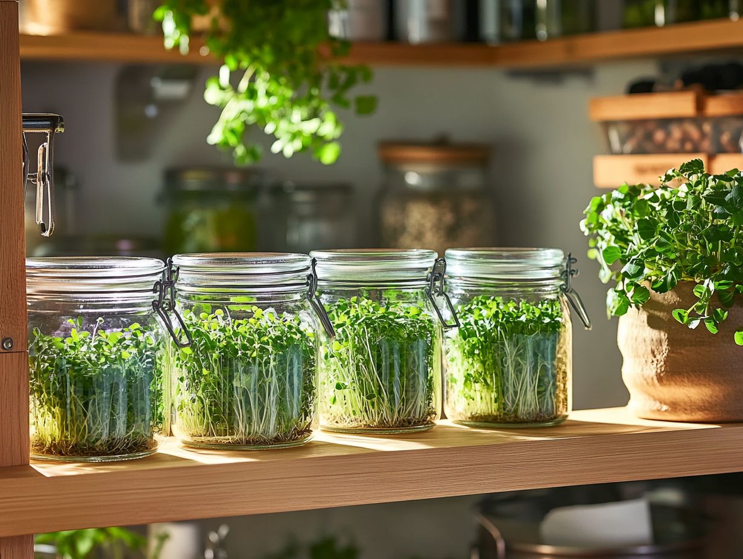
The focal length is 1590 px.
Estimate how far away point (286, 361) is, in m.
1.115
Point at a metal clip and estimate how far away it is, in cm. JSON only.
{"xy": [42, 165], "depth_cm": 111.7}
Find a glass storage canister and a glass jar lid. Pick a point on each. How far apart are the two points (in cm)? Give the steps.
Glass storage canister: pixel (96, 358), depth ≈ 107.5 cm
Glass jar lid: pixel (242, 270), depth ≈ 112.5 cm
Gap in the image plane ≈ 11.2 cm
Depth gap = 112.5 − 107.5 = 5.0 cm
Distance = √(gap in the image plane² + depth gap²) = √(11.2² + 5.0²) = 12.3 cm
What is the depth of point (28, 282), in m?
1.101
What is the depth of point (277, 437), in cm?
111.9
